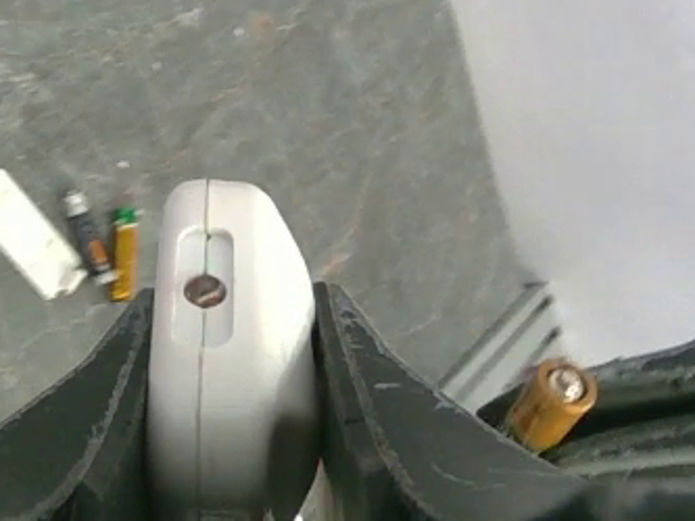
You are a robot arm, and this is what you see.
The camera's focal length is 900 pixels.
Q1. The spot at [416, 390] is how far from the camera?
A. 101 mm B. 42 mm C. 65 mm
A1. A.

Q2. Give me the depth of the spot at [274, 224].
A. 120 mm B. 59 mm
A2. A.

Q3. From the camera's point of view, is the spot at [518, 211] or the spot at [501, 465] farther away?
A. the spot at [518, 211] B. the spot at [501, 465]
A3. A.

